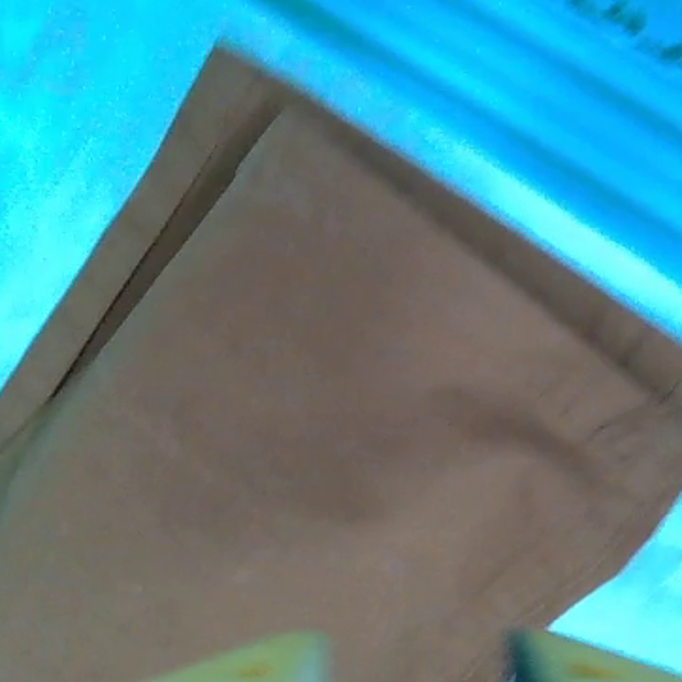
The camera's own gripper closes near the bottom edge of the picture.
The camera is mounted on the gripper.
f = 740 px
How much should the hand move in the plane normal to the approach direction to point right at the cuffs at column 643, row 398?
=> Right by 6.4cm / down by 2.2cm
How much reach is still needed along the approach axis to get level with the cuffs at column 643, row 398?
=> 11.9cm
